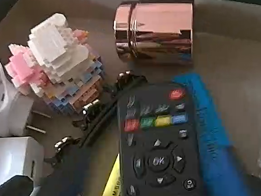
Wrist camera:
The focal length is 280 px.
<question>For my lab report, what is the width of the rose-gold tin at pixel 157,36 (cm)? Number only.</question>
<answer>5.1</answer>
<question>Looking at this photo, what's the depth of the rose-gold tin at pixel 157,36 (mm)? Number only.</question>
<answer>174</answer>
